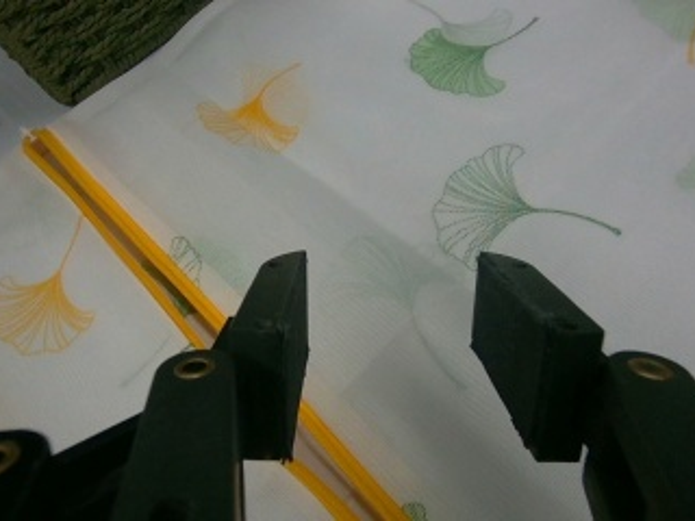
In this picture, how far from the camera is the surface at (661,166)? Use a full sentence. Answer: By my estimate, the surface at (661,166) is 168 mm from the camera.
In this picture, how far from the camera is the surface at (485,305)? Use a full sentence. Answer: By my estimate, the surface at (485,305) is 94 mm from the camera.
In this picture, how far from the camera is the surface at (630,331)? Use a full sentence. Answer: By my estimate, the surface at (630,331) is 143 mm from the camera.
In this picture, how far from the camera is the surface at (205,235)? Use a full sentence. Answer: By my estimate, the surface at (205,235) is 191 mm from the camera.
